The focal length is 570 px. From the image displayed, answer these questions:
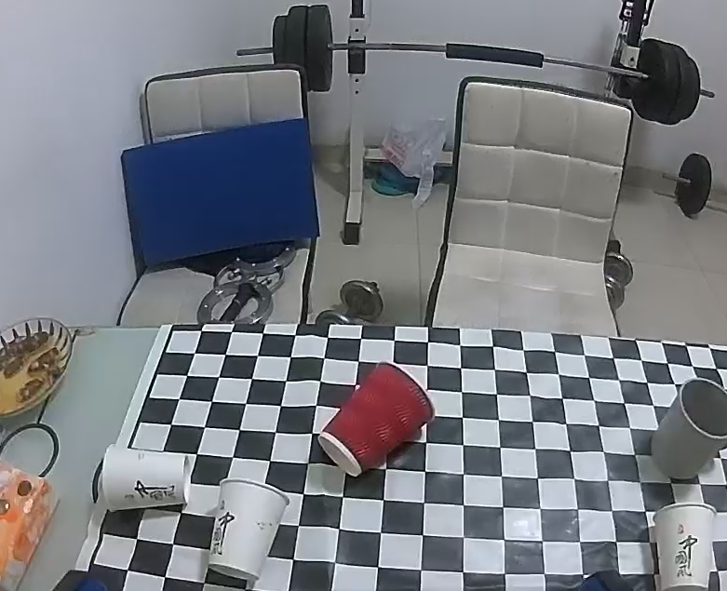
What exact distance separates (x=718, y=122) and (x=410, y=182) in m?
1.519

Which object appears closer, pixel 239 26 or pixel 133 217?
pixel 133 217

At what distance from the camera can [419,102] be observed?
233.3 cm

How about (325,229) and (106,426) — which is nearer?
(106,426)

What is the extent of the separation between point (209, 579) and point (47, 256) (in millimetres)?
696

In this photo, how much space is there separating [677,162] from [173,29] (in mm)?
2239

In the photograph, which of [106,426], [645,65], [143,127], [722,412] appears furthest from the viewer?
[645,65]

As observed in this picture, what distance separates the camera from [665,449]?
0.598m

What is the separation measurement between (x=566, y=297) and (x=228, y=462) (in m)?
0.928

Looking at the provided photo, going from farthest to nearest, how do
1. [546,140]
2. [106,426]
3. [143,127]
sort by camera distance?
[143,127]
[546,140]
[106,426]

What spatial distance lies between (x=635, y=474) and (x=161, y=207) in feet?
3.737

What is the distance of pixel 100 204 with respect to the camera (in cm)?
114.0

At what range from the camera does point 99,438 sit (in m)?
0.651

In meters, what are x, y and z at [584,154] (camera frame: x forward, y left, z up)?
(1.229, -0.501, 0.339)

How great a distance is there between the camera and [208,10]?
171.2cm

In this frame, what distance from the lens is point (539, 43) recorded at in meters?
2.124

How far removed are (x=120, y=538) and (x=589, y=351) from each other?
64.6 cm

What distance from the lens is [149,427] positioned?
2.165ft

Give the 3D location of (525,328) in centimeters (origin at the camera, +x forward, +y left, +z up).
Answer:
(120.5, -34.9, -6.3)

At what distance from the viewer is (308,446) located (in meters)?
0.642

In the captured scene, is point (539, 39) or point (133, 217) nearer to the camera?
point (133, 217)

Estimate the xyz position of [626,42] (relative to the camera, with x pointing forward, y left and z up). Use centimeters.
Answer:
(181.0, -95.2, 97.1)

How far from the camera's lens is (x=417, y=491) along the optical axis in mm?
598
